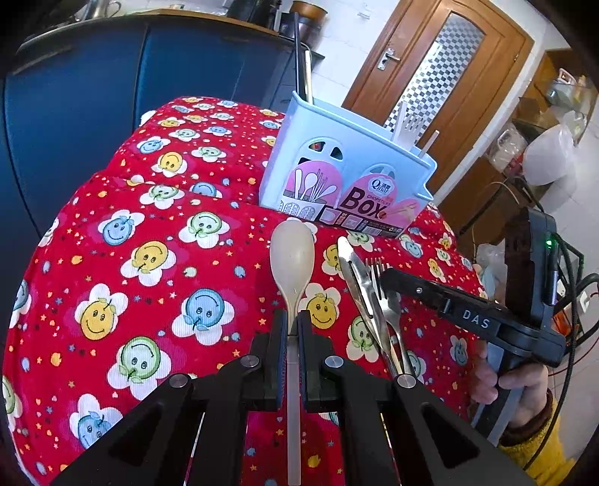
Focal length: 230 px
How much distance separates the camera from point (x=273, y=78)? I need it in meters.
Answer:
Its depth is about 0.915 m.
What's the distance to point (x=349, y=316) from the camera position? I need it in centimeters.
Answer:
Approximately 17.7 cm.
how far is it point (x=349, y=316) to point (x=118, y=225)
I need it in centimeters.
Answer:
My estimate is 20.2 cm.
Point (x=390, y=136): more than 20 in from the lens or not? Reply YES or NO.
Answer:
NO.
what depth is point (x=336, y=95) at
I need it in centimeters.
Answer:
It's 125.1 cm away.
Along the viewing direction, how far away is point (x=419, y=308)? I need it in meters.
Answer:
0.211 m, roughly.
